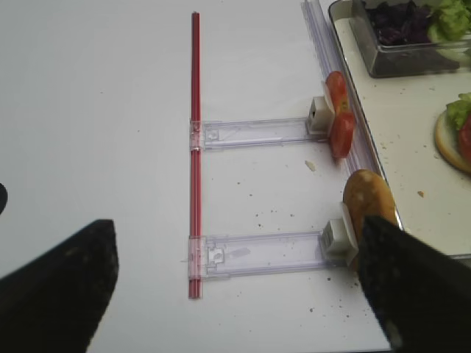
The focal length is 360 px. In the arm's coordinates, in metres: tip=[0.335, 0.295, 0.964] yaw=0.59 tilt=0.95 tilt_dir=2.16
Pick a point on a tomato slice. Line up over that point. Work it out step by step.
Tomato slice: at (341, 137)
Going straight down, the gripper lands at: (234, 333)
Offset right in the picture ≈ 0.103 m
Offset up in the picture ≈ 0.165 m
Picture right, in the arm's axes = (cos(yaw), sin(yaw)) = (cos(0.59), sin(0.59)) = (0.831, 0.556)
Picture up, in the arm's axes = (-sin(yaw), cos(yaw)) = (-0.556, 0.831)
Move = offset right · picture right + offset up · picture up = 0.103 · (0.831, 0.556) + 0.165 · (-0.556, 0.831) = (-0.006, 0.194) m
Target = tip + move = (0.335, 0.295) + (-0.006, 0.194) = (0.329, 0.489) m
Length of the move = √((-0.006)² + 0.194²) = 0.194 m
Lined up before moving (within 0.02 m)? 0.194 ≥ 0.02, so no
